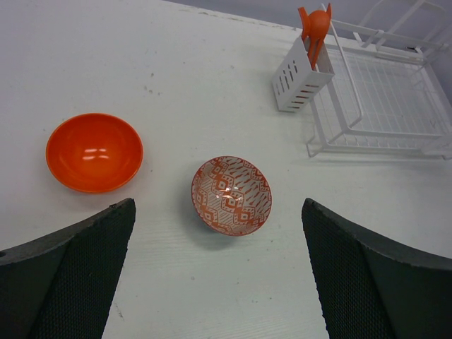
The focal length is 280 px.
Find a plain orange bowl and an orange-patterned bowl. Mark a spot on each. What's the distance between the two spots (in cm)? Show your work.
Plain orange bowl: at (94, 148), depth ≈ 37.3 cm
Orange-patterned bowl: at (231, 194), depth ≈ 42.9 cm
Offset across the image ≈ 19.7 cm
Depth offset = 42.9 − 37.3 = 5.6 cm
Distance = √(offset across the image² + depth offset²) = √(19.7² + 5.6²) = 20.5 cm
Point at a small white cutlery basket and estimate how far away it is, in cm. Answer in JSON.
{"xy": [295, 82], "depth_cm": 48.8}
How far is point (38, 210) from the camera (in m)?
0.346
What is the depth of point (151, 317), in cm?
33.8
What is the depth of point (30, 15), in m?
0.454
